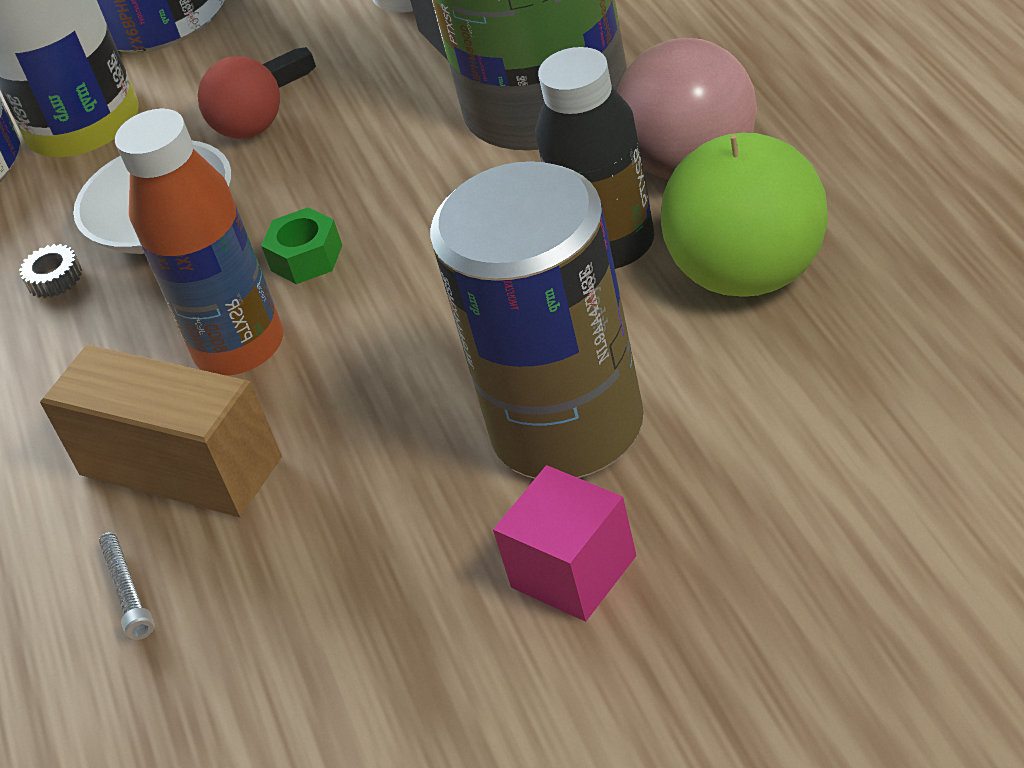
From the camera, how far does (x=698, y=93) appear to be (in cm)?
82.2

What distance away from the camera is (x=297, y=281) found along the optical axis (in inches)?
34.35

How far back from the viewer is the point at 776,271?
77.3 cm

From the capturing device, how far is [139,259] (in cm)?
91.1

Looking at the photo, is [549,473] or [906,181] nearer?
[549,473]

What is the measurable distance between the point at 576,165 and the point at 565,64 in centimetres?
4.4

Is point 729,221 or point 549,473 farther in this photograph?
point 729,221

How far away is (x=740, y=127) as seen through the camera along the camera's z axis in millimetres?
834

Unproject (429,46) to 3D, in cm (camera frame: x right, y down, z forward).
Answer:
(-4.5, -18.4, 99.2)

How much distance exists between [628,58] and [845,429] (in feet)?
0.95

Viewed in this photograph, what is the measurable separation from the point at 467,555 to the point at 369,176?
26.1 cm

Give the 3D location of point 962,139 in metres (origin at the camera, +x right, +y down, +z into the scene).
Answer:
(0.211, -0.115, 0.854)

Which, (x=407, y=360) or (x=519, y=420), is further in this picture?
(x=407, y=360)

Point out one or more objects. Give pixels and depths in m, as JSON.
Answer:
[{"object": "block", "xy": [163, 429], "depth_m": 0.748}, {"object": "nut", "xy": [302, 245], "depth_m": 0.866}]

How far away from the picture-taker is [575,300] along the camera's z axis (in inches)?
26.93

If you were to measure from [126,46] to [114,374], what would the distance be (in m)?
0.32

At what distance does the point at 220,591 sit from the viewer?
29.40 inches

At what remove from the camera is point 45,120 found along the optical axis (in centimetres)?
96.9
